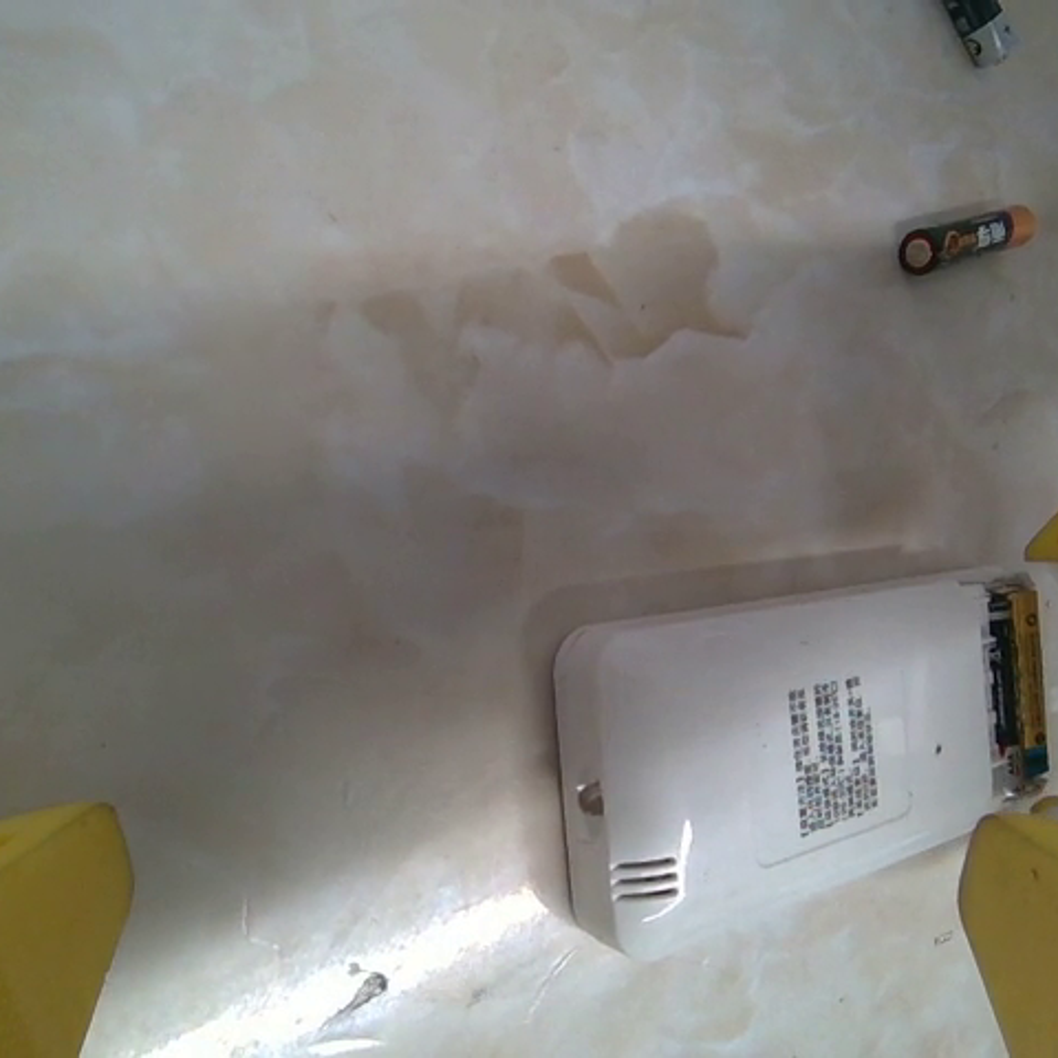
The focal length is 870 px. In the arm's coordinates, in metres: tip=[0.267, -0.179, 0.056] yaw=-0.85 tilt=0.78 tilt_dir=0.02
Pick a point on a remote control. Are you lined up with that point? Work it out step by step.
Remote control: pixel (774, 772)
Going straight down, the gripper lands at: (389, 790)
Error right in the picture ~ 0.060 m
Error up in the picture ~ 0.000 m
Picture right, in the arm's axes = (cos(yaw), sin(yaw)) = (cos(-0.85), sin(-0.85)) = (0.660, -0.751)
Picture up, in the arm's axes = (-sin(yaw), cos(yaw)) = (0.751, 0.660)
Move = error right * picture right + error up * picture up = 0.060 * (0.660, -0.751) + 0.000 * (0.751, 0.660) = (0.040, -0.045) m
New position = tip + move = (0.267, -0.179) + (0.040, -0.045) = (0.307, -0.224) m
Distance to move = sqrt(0.040**2 + (-0.045)**2) = 0.060 m
Lined up (within 0.02 m)? 0.060 >= 0.02, so no
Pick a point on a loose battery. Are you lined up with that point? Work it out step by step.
Loose battery: pixel (964, 236)
Going straight down, the gripper lands at: (389, 790)
Error right in the picture ~ 0.130 m
Error up in the picture ~ 0.115 m
Picture right, in the arm's axes = (cos(yaw), sin(yaw)) = (cos(-0.85), sin(-0.85)) = (0.660, -0.751)
Picture up, in the arm's axes = (-sin(yaw), cos(yaw)) = (0.751, 0.660)
Move = error right * picture right + error up * picture up = 0.130 * (0.660, -0.751) + 0.115 * (0.751, 0.660) = (0.172, -0.022) m
New position = tip + move = (0.267, -0.179) + (0.172, -0.022) = (0.439, -0.201) m
Distance to move = sqrt(0.172**2 + (-0.022)**2) = 0.173 m
Lined up (within 0.02 m)? 0.173 >= 0.02, so no
